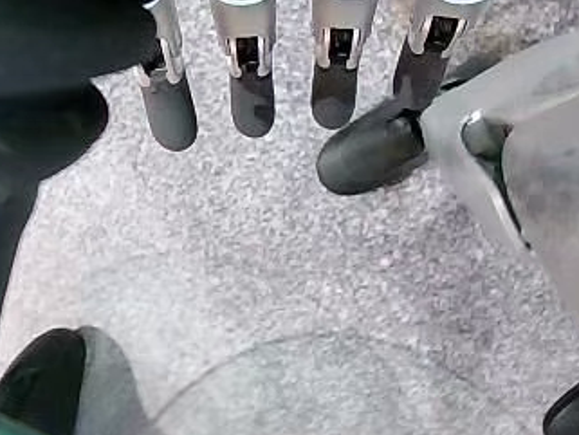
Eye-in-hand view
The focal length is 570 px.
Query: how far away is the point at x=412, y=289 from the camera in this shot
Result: 59.4 centimeters
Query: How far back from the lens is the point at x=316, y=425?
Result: 64.9 centimeters
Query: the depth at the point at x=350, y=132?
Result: 55.1 centimeters
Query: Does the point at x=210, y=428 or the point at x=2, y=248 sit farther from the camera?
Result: the point at x=210, y=428
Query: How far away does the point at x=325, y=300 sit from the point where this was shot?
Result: 61.2 centimeters
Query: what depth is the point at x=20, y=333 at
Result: 69.4 centimeters
